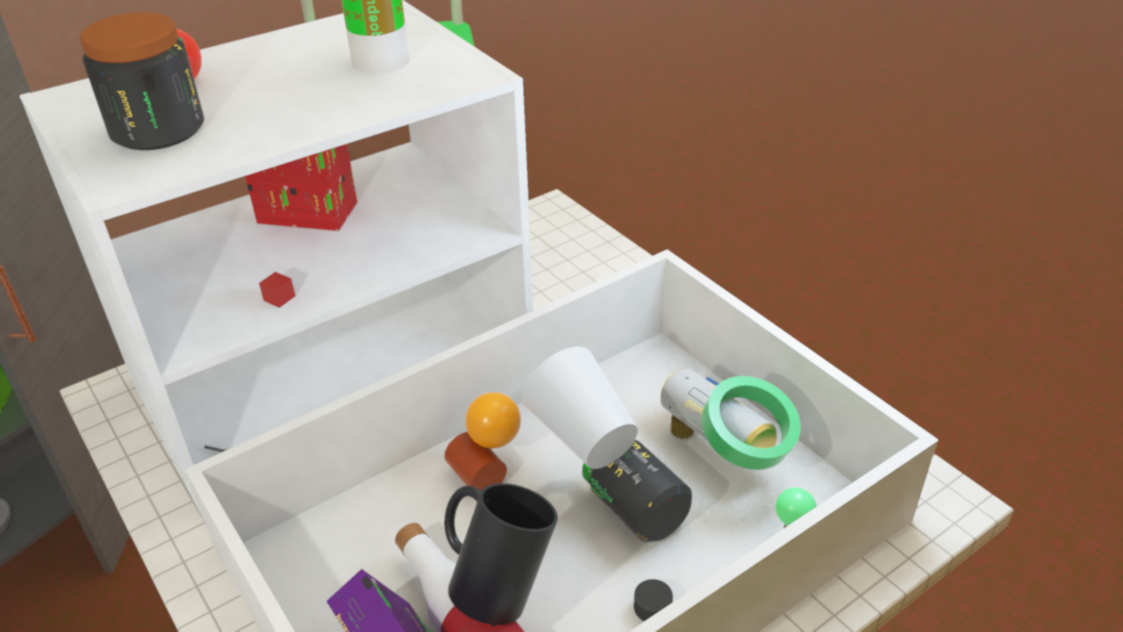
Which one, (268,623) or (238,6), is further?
(238,6)

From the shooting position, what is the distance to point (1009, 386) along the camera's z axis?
2158mm

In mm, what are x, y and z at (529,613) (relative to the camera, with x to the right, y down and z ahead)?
(-31, 284, 943)

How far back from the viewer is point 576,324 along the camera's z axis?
1.156m

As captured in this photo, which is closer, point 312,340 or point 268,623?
point 268,623

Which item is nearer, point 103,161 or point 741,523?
point 103,161

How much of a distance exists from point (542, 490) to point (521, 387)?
0.141m

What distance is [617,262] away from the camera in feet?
4.569

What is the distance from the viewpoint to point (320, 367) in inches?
47.85

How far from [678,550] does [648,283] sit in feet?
1.121

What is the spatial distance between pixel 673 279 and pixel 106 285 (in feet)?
2.049

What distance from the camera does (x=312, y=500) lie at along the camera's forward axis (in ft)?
3.429

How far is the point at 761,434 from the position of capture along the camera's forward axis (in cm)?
101.1

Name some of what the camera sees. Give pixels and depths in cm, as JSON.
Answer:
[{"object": "cylinder", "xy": [474, 462], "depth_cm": 103.8}, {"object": "jar", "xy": [141, 80], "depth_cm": 84.3}]

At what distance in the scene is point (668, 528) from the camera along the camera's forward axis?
3.268 ft

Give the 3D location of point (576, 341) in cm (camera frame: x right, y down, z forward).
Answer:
(1.8, 3.1, 117.3)

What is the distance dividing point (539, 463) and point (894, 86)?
2.652m

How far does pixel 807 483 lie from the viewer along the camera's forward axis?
106.3 cm
